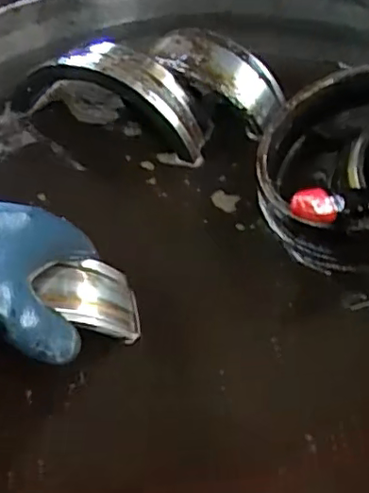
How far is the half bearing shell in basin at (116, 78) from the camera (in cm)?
51.2
